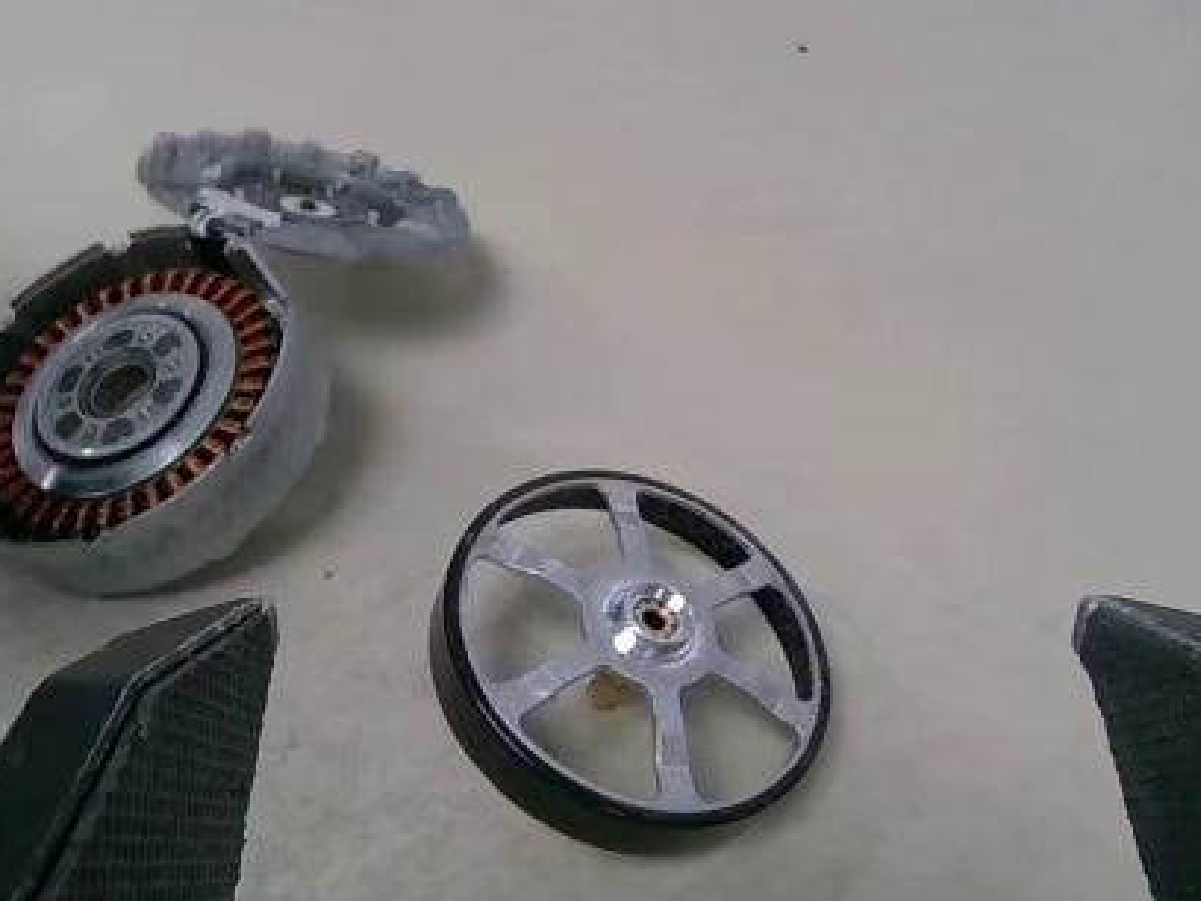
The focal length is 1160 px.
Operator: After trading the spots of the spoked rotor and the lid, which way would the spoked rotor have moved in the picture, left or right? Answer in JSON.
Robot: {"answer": "left"}
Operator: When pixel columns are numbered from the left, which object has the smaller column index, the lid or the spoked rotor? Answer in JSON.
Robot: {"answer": "the lid"}
